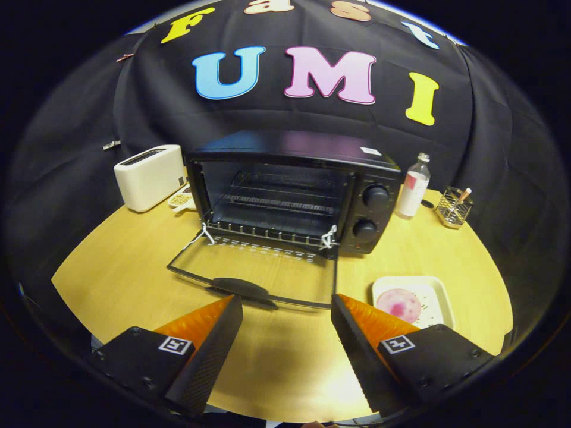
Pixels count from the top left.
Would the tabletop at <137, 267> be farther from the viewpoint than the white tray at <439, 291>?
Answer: yes
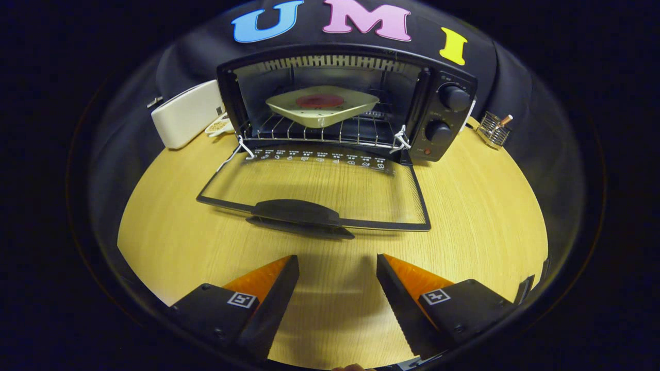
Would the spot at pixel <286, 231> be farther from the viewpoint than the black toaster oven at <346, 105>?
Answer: no
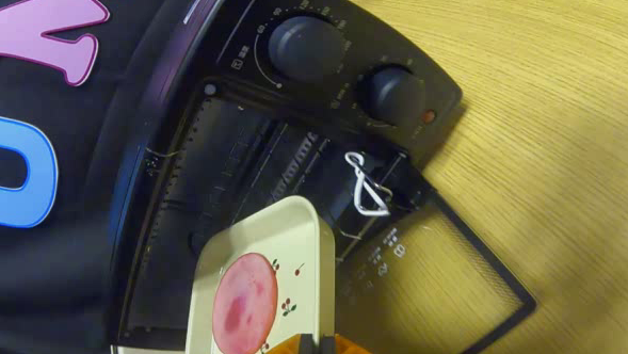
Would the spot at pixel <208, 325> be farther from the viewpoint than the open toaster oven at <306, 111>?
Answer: yes
